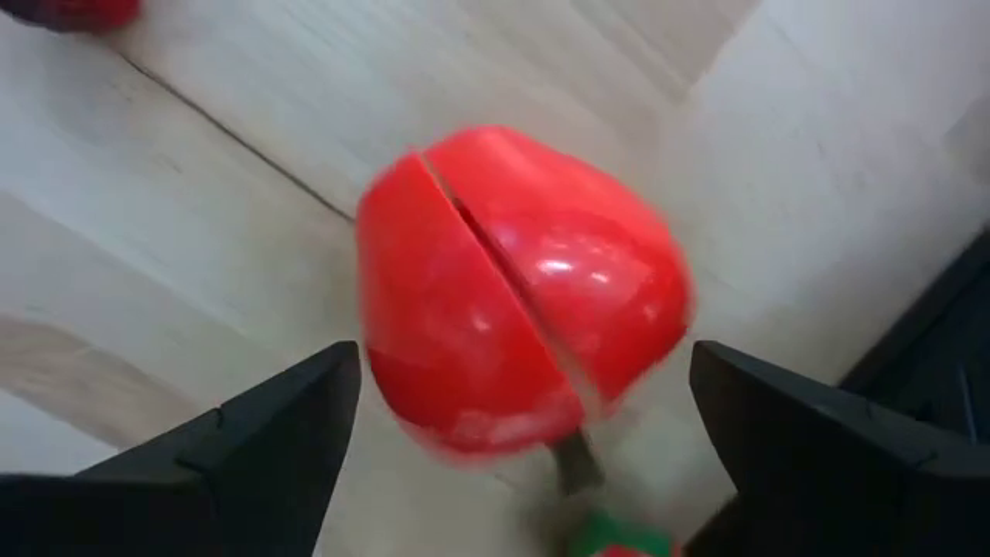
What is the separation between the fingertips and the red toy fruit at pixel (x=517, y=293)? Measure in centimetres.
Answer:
That's about 3.9 cm.
